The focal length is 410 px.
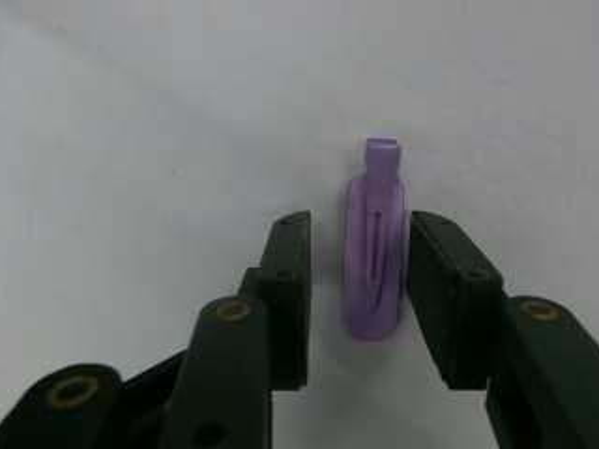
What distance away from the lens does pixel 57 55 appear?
0.115 meters

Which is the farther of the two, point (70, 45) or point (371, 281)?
point (70, 45)

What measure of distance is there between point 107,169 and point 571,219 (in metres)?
0.126

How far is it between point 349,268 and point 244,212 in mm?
37

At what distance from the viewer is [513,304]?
6.7cm

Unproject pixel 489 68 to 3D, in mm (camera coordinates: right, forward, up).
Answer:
(48, 99, 40)

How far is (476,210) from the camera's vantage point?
0.340ft

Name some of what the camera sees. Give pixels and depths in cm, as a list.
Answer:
- small purple clip (373, 253): 9.0 cm

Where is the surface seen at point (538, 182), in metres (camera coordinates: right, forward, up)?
(0.062, 0.101, 0.011)

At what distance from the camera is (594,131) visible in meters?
0.097

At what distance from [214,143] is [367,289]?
0.057 meters

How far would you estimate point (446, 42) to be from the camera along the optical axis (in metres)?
0.100

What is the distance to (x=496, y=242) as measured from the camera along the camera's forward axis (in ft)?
0.341

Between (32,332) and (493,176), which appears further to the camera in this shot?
(32,332)

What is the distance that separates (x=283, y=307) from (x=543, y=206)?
75 millimetres

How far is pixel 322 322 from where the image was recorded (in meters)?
0.113

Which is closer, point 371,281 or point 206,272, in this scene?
point 371,281

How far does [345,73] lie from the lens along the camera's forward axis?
0.105 metres
